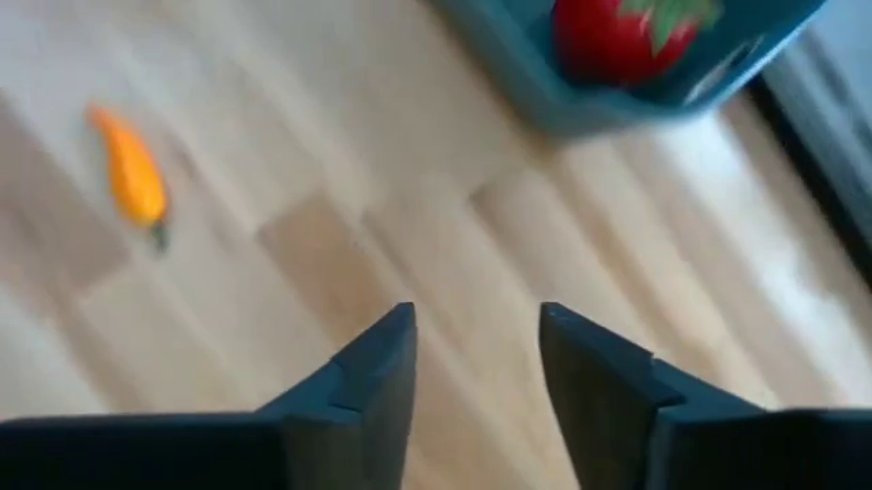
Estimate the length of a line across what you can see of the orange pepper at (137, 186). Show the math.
Physical size ~ 6.5 cm
Endpoints: (110, 110), (160, 249)
Apparent size = sqrt((160 - 110)**2 + (249 - 110)**2) = 148 px
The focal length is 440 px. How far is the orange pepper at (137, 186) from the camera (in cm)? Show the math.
Depth = focal length * physical size / apparent size = 440 * 6.5 / 148 = 19.3 cm
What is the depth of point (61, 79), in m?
0.187
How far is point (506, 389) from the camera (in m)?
0.223
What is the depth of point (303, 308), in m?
0.203
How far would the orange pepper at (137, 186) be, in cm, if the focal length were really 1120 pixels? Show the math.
Depth = focal length * physical size / apparent size = 1120 * 6.5 / 148 = 49.2 cm
